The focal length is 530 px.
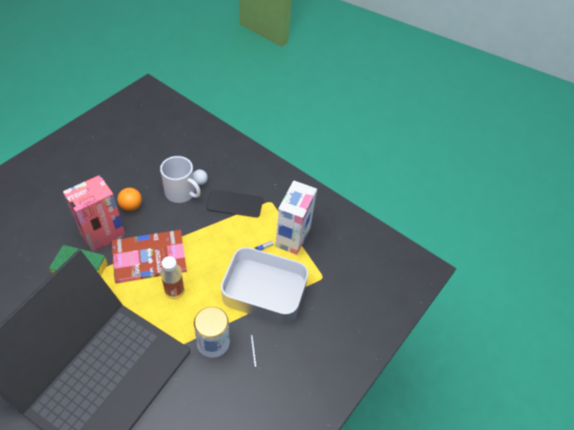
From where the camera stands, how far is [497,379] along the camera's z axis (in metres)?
2.148

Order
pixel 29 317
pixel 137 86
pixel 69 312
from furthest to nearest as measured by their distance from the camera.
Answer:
1. pixel 137 86
2. pixel 69 312
3. pixel 29 317

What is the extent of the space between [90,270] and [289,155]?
177.8 centimetres

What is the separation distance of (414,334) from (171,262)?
1383 mm

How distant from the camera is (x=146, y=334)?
119.5 cm

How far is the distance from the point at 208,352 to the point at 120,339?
203 mm

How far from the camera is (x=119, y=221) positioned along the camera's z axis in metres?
1.313

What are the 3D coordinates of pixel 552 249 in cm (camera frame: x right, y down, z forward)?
(126.3, 16.4, 256.4)

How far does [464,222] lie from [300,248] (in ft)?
4.916

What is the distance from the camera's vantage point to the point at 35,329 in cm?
106.7

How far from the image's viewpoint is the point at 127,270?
1287mm

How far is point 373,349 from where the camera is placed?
1228 millimetres

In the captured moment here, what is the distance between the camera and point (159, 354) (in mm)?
1169

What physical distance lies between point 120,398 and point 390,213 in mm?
1788

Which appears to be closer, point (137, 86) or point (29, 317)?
point (29, 317)

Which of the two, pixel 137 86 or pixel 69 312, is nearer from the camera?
pixel 69 312

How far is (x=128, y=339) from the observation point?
3.887ft

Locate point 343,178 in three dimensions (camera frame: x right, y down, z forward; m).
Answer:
(0.290, -0.190, 2.750)

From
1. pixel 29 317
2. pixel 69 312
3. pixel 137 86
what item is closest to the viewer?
pixel 29 317

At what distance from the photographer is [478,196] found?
273.7cm

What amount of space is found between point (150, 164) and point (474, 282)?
159.2 centimetres

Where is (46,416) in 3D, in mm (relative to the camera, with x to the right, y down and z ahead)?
(-490, 411, 1073)
